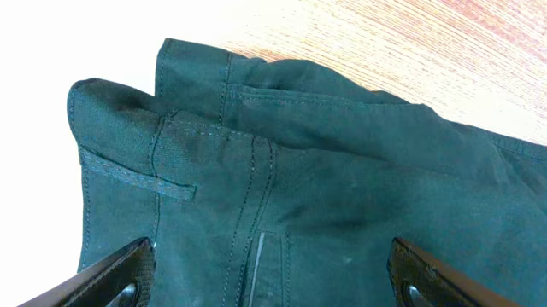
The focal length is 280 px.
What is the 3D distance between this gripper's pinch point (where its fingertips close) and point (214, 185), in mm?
83

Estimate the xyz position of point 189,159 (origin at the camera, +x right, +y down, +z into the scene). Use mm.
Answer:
(-49, 3, 162)

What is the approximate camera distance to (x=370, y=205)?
19.3 centimetres

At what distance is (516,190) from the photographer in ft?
0.718

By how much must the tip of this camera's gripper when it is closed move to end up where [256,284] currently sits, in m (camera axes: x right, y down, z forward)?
(-0.010, 0.052, 0.087)

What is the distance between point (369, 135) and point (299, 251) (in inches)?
3.70

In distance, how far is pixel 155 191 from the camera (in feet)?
0.545

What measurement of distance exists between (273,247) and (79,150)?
0.131m

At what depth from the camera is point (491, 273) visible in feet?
0.701

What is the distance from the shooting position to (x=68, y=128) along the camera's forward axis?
0.160m

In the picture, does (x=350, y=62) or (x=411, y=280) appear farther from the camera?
(x=350, y=62)

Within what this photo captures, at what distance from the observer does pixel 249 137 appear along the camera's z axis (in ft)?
0.582

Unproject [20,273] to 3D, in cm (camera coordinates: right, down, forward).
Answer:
(-14.6, 6.9, 15.8)

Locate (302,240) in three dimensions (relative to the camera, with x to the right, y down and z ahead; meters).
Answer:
(0.019, 0.059, 0.188)

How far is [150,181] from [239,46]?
101 mm

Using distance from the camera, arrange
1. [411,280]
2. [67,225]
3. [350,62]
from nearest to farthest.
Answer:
[411,280], [67,225], [350,62]

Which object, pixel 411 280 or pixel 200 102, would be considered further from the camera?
pixel 200 102

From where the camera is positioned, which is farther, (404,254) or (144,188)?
(144,188)

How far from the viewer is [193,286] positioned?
176 millimetres

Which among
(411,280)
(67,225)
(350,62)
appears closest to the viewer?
(411,280)

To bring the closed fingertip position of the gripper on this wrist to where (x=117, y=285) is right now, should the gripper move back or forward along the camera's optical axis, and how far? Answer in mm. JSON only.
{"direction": "back", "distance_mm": 21}

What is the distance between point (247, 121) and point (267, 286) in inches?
4.36

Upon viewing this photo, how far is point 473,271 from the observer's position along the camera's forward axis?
21.1 centimetres

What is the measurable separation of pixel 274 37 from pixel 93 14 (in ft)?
0.358

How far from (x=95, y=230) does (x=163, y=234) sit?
0.039 meters

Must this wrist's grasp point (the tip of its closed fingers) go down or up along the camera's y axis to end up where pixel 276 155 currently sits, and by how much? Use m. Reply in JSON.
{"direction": "up", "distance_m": 0.033}

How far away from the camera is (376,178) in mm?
193
